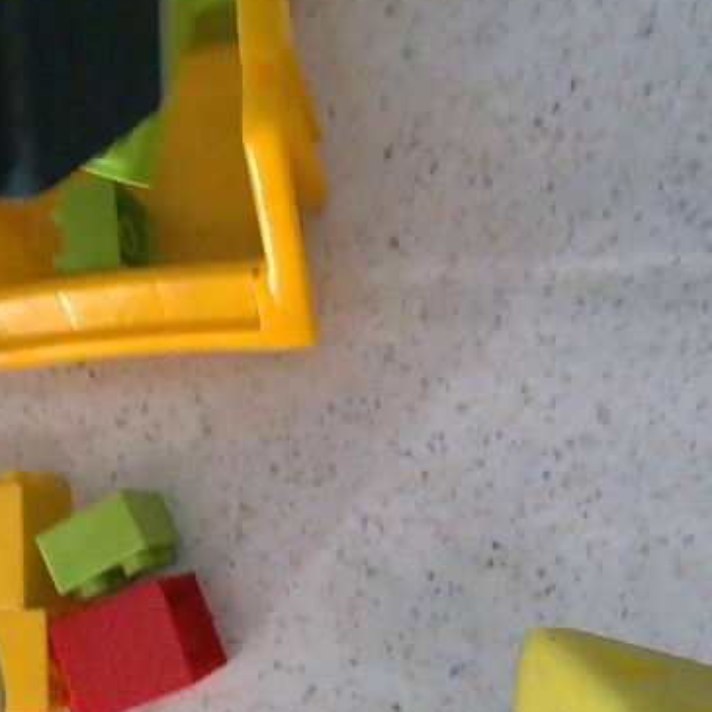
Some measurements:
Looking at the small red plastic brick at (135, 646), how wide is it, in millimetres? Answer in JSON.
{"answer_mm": 31}

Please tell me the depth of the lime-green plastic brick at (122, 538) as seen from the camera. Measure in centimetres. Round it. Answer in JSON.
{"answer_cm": 23}

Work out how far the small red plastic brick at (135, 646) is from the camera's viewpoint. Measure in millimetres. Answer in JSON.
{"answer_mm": 220}

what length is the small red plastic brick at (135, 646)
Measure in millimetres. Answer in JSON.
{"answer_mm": 46}

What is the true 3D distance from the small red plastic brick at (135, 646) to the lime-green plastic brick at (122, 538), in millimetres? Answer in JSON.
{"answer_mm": 31}

